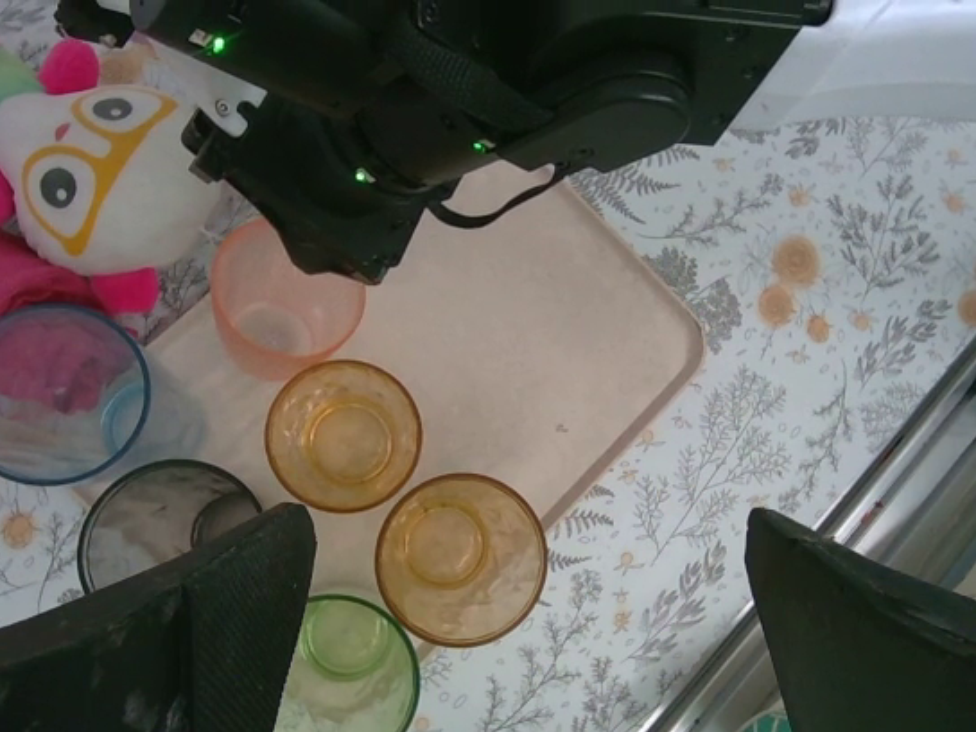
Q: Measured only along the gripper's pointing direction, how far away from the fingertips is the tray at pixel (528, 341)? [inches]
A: 11.3 in
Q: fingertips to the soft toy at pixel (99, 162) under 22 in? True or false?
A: true
